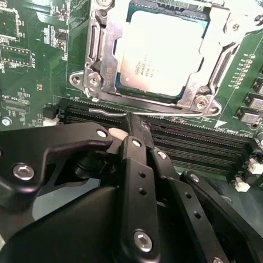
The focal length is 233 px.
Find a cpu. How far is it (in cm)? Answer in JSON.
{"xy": [162, 52], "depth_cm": 13.1}
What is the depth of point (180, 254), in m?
0.073
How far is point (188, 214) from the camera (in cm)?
8.2
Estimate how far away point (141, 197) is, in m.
0.079
